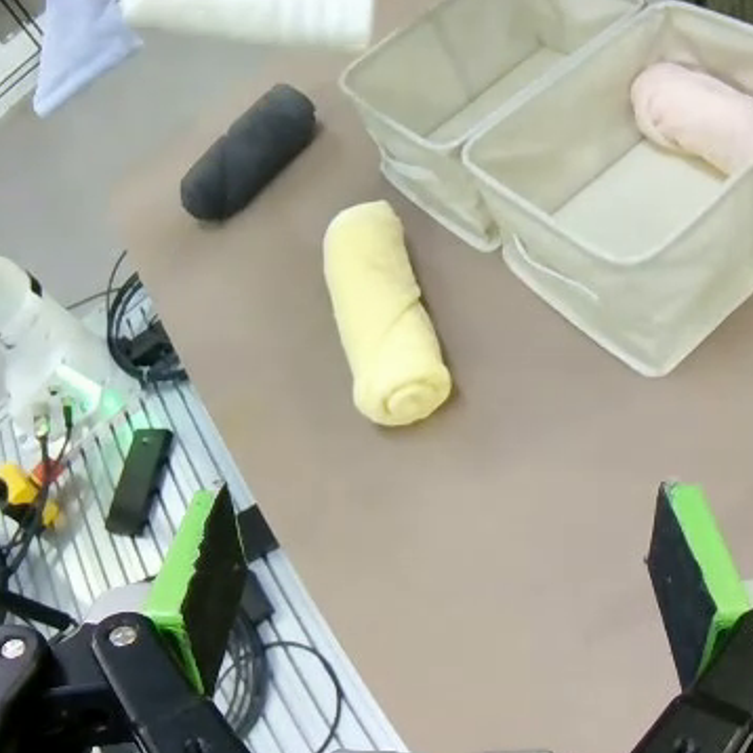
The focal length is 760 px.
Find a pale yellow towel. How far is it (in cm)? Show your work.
Location: (402, 383)
Edges: (340, 328), (420, 303)
Size in the image = √((420 − 340)² + (328 − 303)²) = 84 px
Physical size ≈ 7.6 cm
Depth = focal length × physical size / size in the image = 760 × 7.6 / 84 = 68.8 cm
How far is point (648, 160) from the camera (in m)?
0.76
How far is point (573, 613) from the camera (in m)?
0.53
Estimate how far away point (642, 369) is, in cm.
61.9
